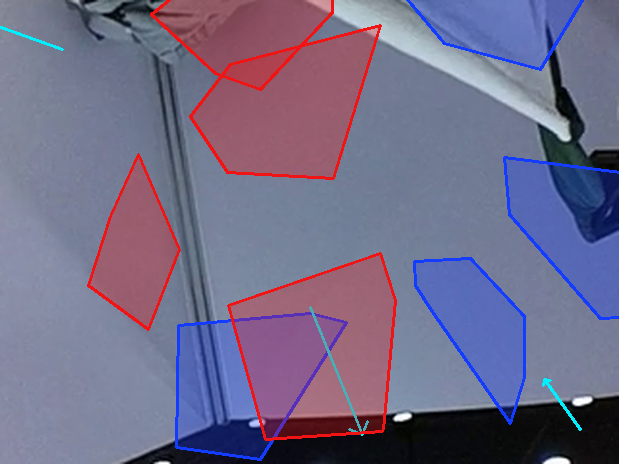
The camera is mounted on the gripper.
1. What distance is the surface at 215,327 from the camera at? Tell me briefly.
It's 1240 mm away.
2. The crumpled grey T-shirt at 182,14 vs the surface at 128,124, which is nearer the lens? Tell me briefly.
The crumpled grey T-shirt at 182,14 is nearer.
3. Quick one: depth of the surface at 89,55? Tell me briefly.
Roughly 1114 mm.
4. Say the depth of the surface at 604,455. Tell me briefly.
4128 mm.
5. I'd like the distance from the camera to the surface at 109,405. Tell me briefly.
The camera is 1017 mm from the surface at 109,405.
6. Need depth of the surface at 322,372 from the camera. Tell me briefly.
It's 1126 mm away.
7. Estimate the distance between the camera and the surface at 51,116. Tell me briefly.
Its depth is about 1015 mm.
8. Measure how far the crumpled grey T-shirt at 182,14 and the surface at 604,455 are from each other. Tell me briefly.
Straight line: 4294 mm.
